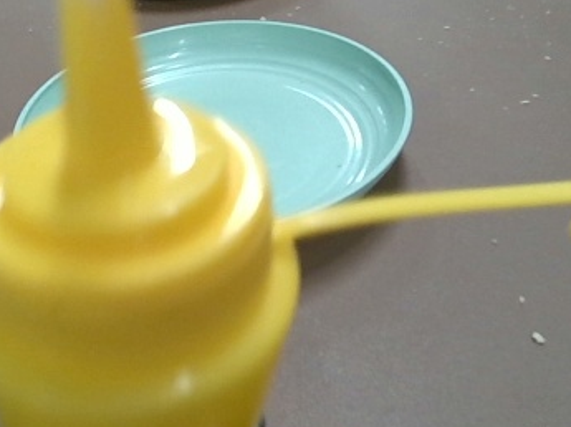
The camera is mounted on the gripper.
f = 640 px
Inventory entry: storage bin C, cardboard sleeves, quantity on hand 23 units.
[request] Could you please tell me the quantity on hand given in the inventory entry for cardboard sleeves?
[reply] The quantity on hand is 23 units.
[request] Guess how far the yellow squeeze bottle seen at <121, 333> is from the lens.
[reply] around 5.9 cm
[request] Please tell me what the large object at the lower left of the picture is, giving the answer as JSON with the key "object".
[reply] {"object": "yellow squeeze bottle"}
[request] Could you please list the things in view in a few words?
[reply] Yellow squeeze bottle, teal plate, crumbs, brown surface
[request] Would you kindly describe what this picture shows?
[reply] A blurry yellow squeeze bottle stands in front of a shallow teal plate on a brown surface scattered with small pale crumbs.
